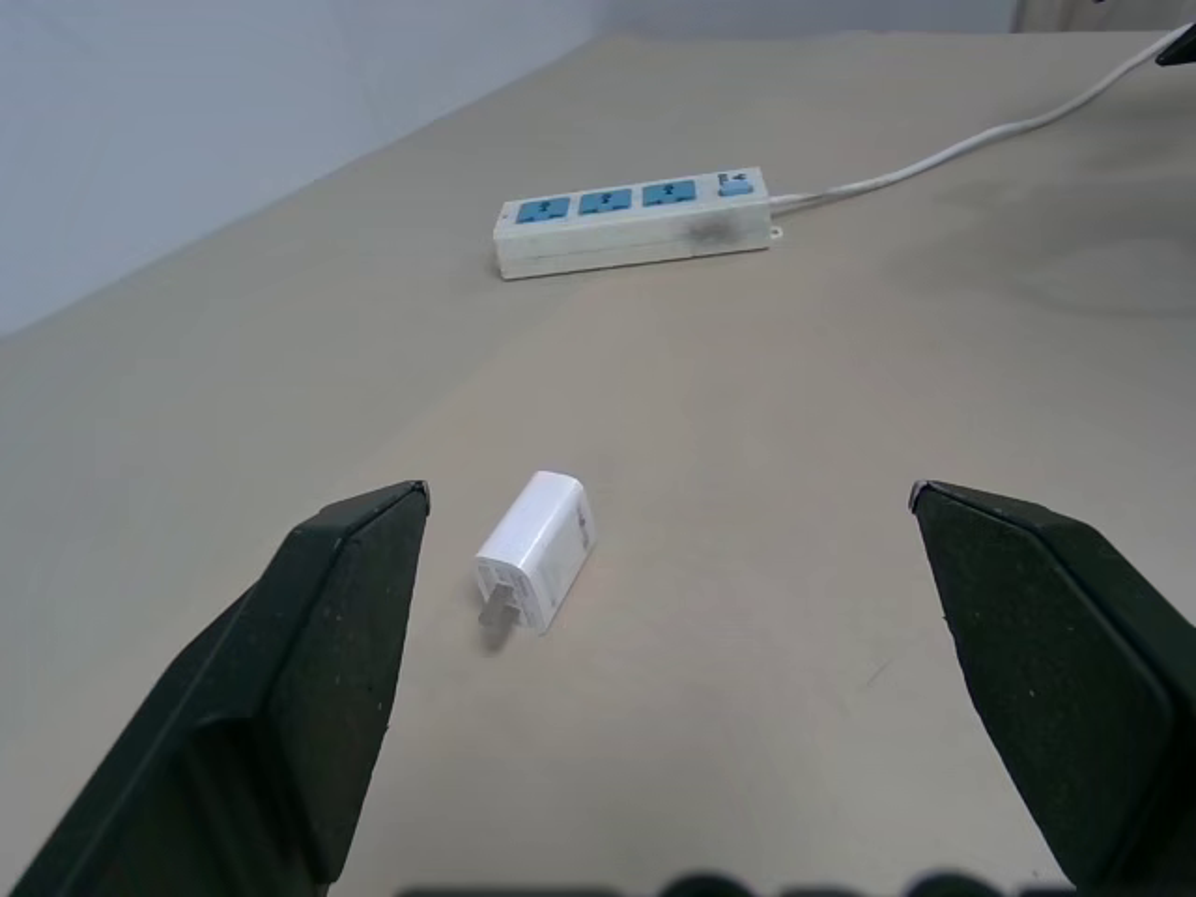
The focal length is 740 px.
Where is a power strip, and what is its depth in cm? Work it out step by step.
Position in the image: (716, 213)
Edge pixels: (496, 240), (769, 206)
Size in the image = √((769 - 496)² + (240 - 206)²) = 275 px
Physical size ≈ 16.4 cm
Depth = focal length × physical size / size in the image = 740 × 16.4 / 275 = 44.1 cm
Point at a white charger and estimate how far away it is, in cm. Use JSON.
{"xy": [529, 561], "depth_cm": 23.8}
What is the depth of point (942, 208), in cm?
44.7
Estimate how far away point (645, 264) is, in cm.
45.4
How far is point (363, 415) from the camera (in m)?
0.376
